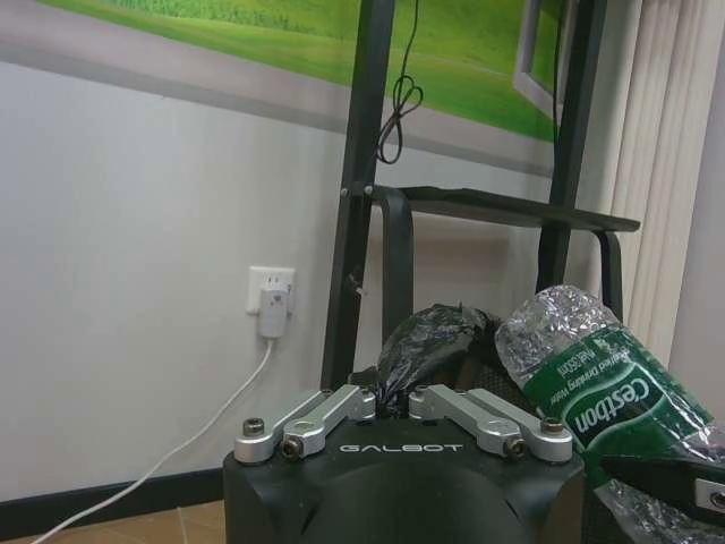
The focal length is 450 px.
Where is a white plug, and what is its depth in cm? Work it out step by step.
Pixel: (273, 295)
Edge pixels: (271, 338), (274, 283)
Size in the image = sqrt((274 - 271)^2 + (338 - 283)^2) = 55 px
True size: about 9.9 cm
Distance from the camera = focal length * true size / size in the image = 450 * 9.9 / 55 = 81.0 cm
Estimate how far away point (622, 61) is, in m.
0.974
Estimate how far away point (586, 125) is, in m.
0.959
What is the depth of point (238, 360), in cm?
80.5
